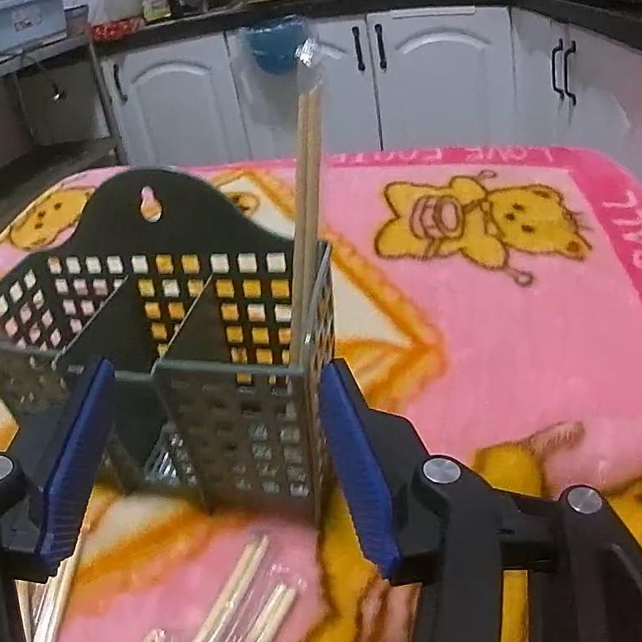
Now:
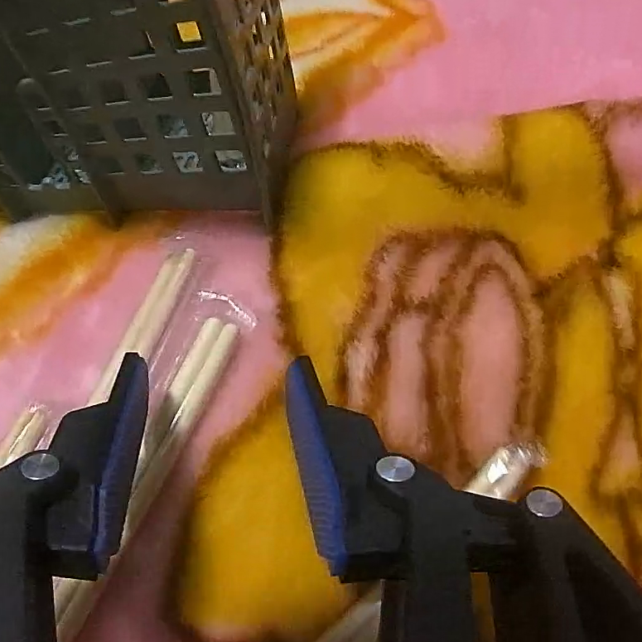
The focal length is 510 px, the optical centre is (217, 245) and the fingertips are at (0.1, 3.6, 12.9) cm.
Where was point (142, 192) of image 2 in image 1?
[232, 496]
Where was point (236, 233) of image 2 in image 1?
[295, 527]
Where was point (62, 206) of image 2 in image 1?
[168, 492]
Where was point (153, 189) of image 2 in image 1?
[242, 496]
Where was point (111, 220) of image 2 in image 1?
[206, 509]
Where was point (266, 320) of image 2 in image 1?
[313, 583]
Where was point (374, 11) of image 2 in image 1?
[397, 340]
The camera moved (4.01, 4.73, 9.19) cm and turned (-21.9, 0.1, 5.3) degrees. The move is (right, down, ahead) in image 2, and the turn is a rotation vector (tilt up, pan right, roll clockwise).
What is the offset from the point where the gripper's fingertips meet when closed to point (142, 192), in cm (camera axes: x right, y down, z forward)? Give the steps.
In image 1: (232, 496)
Lens distortion: noticeable, but triangulation still works here
With the camera's turn undone = (232, 496) rotated by (21.9, -0.1, -5.3) degrees = (242, 282)
Shift in x = 242 - 142 = 100 px
Pixels from centre = 242 - 217 = 25 px
Depth = (focal length * move right - pixels from centre * move ahead) / shift = (510 * 4.01 - 25 * 9.19) / 100 = (2045.1 - 229.75) / 100 = 1815.35 / 100 = 18.2 cm
Right of the camera = (x - centre x) * depth / focal length = (142 - 217) * 18.2 / 510 = -2.7 cm
Down from the camera = (y - centre y) * depth / focal length = (192 - 245) * 18.2 / 510 = -1.9 cm
Offset = (right, down, depth) - fingertips = (-2.7, -1.9, 18.2) - (0.1, 3.6, 12.9) = (-2.8, -5.5, 5.3) cm
Between the fingers? no
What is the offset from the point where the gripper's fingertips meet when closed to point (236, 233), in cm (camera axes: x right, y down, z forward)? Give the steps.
In image 1: (295, 527)
Lens distortion: too large to triangulate
Depth by eye ~ 16.6 cm
Right of the camera = (x - centre x) * depth / focal length = (236 - 217) * 16.6 / 510 = 0.6 cm
Down from the camera = (y - centre y) * depth / focal length = (233 - 245) * 16.6 / 510 = -0.4 cm
Offset = (right, down, depth) - fingertips = (0.6, -0.4, 16.6) - (0.1, 3.6, 12.9) = (0.5, -4.0, 3.7) cm
Between the fingers? no
